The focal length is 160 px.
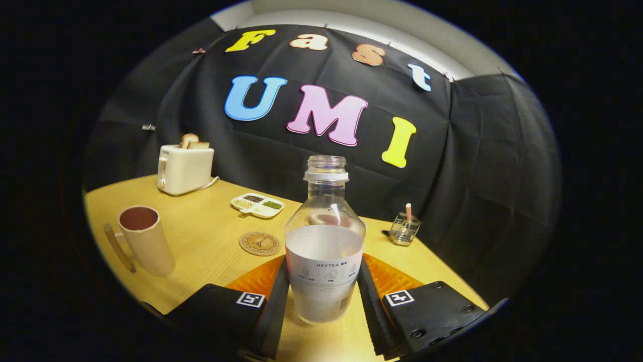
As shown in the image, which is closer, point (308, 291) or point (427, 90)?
point (308, 291)

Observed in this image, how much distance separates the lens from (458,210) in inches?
24.87

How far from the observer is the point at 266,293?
77mm

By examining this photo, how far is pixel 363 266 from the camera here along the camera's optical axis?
0.379ft

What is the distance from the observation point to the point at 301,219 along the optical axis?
4.17 inches

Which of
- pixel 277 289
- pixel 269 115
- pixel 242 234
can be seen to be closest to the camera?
pixel 277 289

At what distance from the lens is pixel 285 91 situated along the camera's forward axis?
2.161 ft

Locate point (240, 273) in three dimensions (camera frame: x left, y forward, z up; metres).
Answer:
(0.136, 0.202, -0.157)

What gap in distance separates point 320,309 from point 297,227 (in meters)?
0.088

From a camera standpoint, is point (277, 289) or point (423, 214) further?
point (423, 214)

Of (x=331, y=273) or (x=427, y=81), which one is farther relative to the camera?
(x=427, y=81)

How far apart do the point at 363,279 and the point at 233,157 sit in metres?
0.807

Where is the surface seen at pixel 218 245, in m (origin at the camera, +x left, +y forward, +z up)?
(0.211, 0.255, -0.131)

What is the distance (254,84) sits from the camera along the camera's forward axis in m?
0.634

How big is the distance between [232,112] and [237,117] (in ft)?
0.171

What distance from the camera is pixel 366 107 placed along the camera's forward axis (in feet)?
2.328

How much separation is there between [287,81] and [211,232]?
809 mm

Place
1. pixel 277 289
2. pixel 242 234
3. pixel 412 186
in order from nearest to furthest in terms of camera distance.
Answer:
pixel 277 289, pixel 242 234, pixel 412 186

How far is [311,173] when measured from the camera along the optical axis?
10.6 cm

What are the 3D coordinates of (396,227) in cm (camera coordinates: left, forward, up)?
(-22.4, 48.0, -14.7)

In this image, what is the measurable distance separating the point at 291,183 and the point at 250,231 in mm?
432

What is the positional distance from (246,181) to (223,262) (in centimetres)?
58.3

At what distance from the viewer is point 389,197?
806 mm
